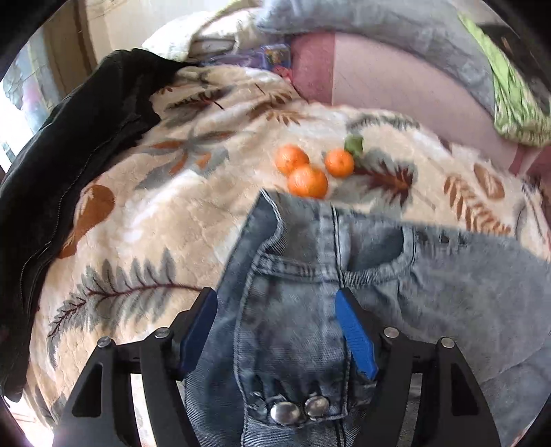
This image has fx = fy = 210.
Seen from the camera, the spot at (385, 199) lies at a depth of 0.212 m.
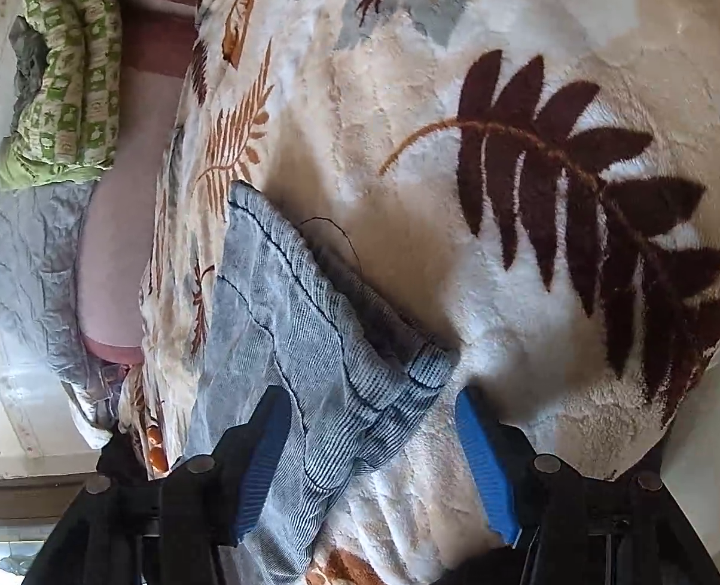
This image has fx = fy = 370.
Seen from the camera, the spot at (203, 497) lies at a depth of 0.066 m.
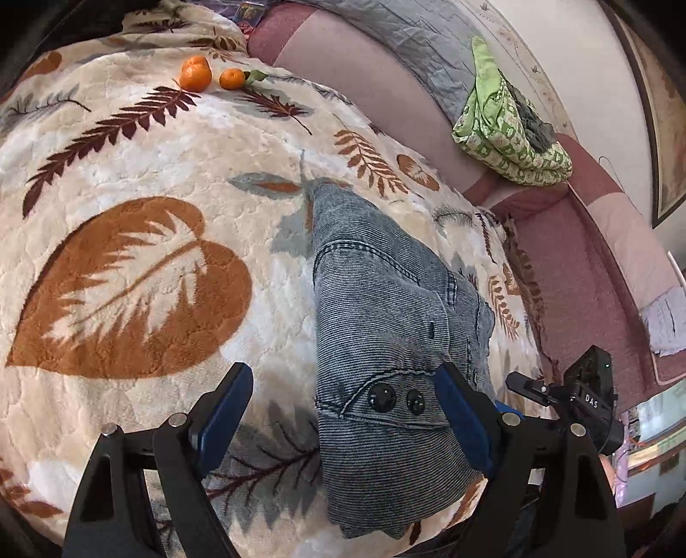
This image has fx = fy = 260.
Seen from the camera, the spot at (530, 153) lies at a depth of 0.481 m.
